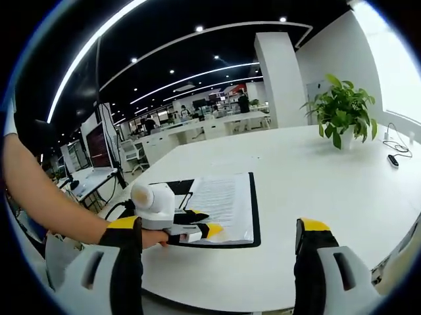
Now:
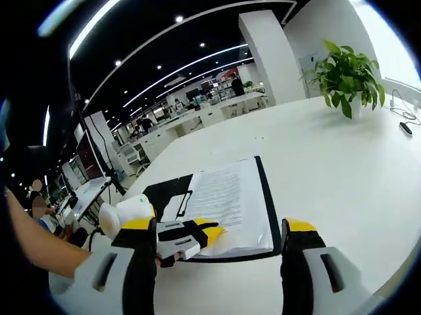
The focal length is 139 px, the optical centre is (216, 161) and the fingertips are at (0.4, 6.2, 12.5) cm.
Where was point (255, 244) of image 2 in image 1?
[242, 237]
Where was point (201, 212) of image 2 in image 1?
[199, 209]
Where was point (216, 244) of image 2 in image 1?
[211, 234]
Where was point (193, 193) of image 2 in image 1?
[193, 194]
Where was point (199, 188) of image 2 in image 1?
[199, 191]
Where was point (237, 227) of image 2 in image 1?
[229, 223]
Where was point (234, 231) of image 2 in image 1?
[226, 226]
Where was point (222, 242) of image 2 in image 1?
[216, 234]
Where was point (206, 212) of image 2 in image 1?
[203, 210]
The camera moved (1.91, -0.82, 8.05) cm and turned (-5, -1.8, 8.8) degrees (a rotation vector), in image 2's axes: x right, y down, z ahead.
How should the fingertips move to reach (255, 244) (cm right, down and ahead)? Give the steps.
Same point in image 1: (242, 237)
Lens distortion: too large to triangulate
Estimated depth: about 18.3 cm
Right of the camera: about 6.2 cm
Down from the camera: about 13.1 cm
Offset = (right, down, depth) - fingertips = (6.2, 13.1, 18.3) - (0.4, 6.2, 12.5) = (5.8, 6.9, 5.8) cm
Would the fingertips close on that exact spot? no
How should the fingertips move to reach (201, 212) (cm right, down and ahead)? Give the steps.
Same point in image 1: (199, 209)
Lens distortion: too large to triangulate
Estimated depth: about 29.8 cm
Right of the camera: about -3.3 cm
Down from the camera: about 11.6 cm
Offset = (right, down, depth) - fingertips = (-3.3, 11.6, 29.8) - (0.4, 6.2, 12.5) = (-3.7, 5.4, 17.3) cm
Would the fingertips close on that exact spot? no
